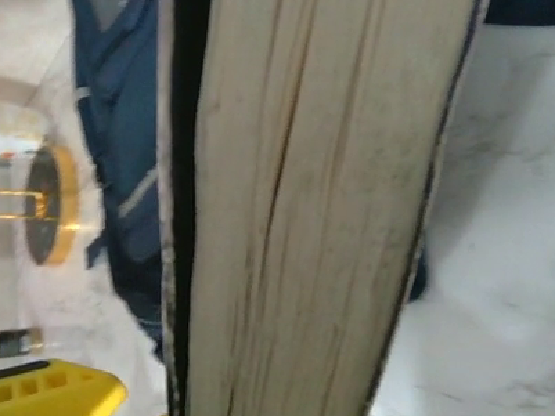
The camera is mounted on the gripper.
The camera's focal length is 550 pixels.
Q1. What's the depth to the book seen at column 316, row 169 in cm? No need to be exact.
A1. ~5 centimeters

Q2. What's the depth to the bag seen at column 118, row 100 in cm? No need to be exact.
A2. ~43 centimeters

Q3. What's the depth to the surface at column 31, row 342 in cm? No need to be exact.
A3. ~71 centimeters

